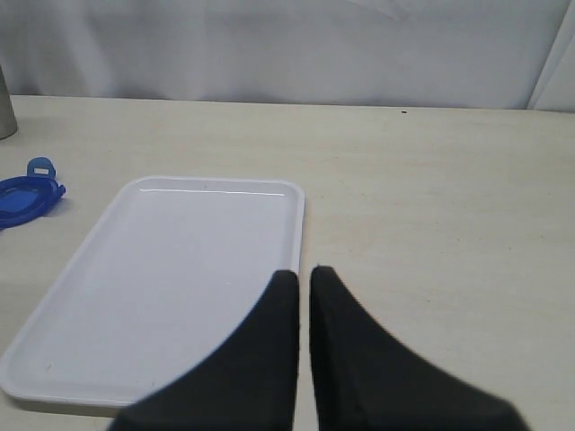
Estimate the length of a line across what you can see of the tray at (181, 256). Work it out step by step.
True size ≈ 29.1 cm
Edge pixels: (30, 399), (262, 180)
Size in the image = √((262 − 30)² + (399 − 180)²) = 319 px
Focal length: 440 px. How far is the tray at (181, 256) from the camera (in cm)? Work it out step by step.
Distance = focal length × true size / size in the image = 440 × 29.1 / 319 = 40.1 cm
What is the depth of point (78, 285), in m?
0.38
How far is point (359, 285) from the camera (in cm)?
38.5
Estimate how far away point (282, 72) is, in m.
0.69
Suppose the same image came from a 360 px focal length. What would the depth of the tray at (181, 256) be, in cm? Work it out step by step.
Distance = focal length × true size / size in the image = 360 × 29.1 / 319 = 32.8 cm
